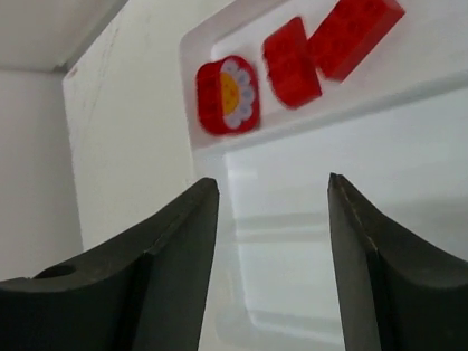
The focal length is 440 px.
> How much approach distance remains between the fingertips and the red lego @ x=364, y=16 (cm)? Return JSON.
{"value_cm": 14.2}
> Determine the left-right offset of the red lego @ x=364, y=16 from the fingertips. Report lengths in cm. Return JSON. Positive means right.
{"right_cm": 5.2}
